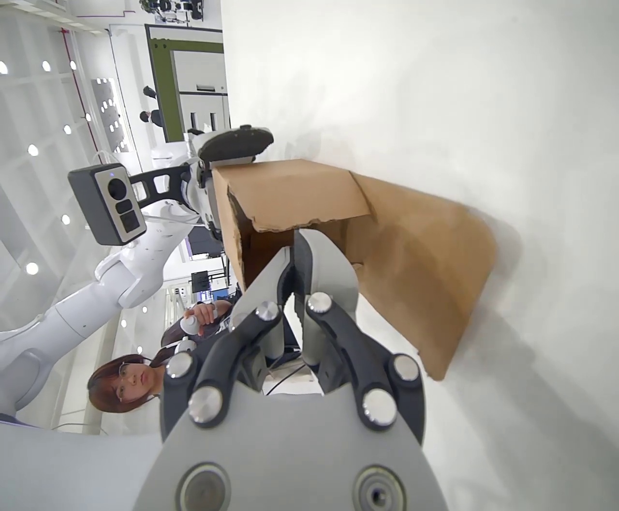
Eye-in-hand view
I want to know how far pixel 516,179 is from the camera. 65 millimetres
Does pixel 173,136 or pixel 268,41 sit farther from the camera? pixel 173,136
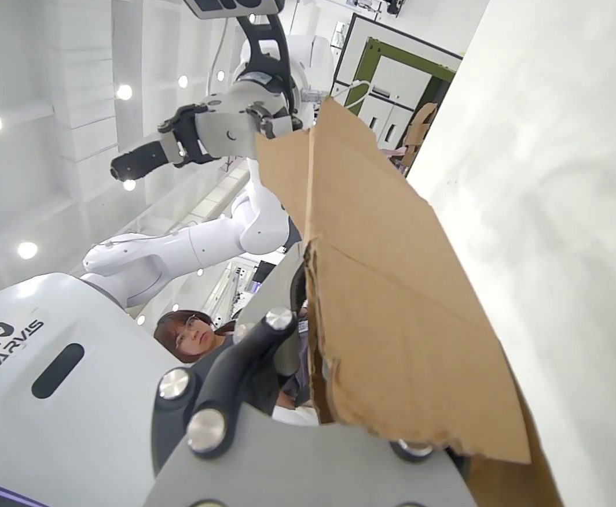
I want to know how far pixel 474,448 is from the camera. 65 millimetres
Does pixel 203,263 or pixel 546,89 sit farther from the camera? pixel 203,263
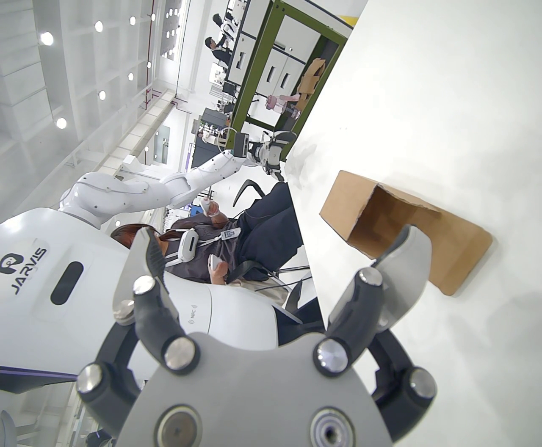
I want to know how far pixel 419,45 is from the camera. 291 millimetres
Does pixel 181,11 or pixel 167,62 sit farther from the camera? pixel 167,62
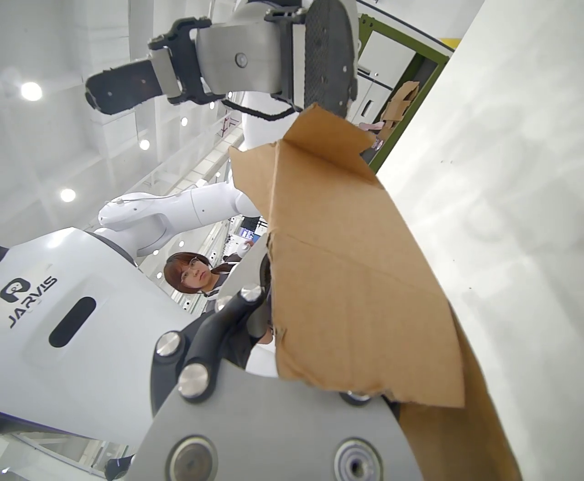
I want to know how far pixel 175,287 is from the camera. 937 millimetres
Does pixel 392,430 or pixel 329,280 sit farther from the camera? pixel 329,280
